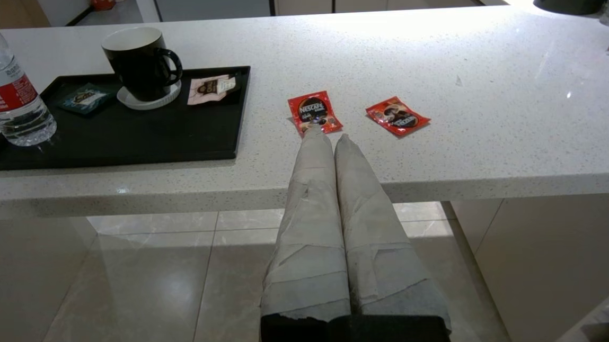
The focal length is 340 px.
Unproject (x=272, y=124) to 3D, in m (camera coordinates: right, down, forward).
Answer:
(-0.048, -0.071, 0.522)

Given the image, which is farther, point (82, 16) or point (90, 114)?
point (82, 16)

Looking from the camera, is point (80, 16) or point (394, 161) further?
point (80, 16)

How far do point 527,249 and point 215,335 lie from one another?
100.1 cm

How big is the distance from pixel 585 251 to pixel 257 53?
2.823 ft

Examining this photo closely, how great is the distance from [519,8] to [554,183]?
2.047 feet

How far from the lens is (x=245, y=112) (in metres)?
0.549

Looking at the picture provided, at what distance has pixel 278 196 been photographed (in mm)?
430

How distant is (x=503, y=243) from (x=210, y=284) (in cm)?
101.4

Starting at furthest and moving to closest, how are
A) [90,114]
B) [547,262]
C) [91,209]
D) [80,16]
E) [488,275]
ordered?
[80,16], [488,275], [547,262], [90,114], [91,209]

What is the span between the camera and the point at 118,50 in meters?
0.496

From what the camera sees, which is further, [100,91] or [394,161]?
[100,91]

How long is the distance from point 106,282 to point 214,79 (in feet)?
3.523

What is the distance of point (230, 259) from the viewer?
1.336 metres

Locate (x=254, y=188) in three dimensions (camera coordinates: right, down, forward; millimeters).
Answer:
(-61, 21, 424)

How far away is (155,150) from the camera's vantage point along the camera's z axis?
48.3 centimetres

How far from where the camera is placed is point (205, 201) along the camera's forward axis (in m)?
0.433

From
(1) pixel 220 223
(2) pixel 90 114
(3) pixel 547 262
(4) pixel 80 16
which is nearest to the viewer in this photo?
(2) pixel 90 114

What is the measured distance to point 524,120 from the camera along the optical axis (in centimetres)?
50.8

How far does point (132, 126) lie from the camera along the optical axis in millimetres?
528

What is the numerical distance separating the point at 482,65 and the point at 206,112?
50.3 centimetres

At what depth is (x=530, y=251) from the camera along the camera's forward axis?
95.0 centimetres

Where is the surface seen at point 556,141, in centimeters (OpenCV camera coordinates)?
(35.2, -4.2, 47.4)
